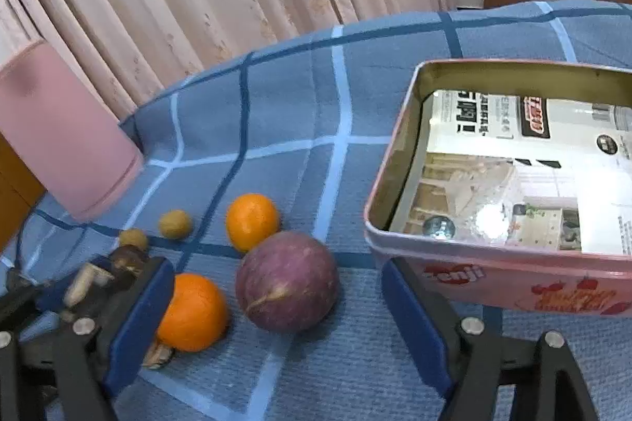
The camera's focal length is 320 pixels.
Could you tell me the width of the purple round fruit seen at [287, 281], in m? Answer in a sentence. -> To grasp the purple round fruit seen at [287, 281], the gripper must open about 0.050 meters.
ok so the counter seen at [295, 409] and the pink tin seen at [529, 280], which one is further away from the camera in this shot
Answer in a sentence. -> Comparing the pink tin seen at [529, 280] and the counter seen at [295, 409], the more distant object is the counter.
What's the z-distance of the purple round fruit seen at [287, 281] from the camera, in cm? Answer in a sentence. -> The camera sees the purple round fruit seen at [287, 281] at a depth of 13.2 centimeters.
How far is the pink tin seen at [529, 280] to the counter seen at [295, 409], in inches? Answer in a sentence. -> The Euclidean distance from the pink tin seen at [529, 280] to the counter seen at [295, 409] measures 4.6 inches.
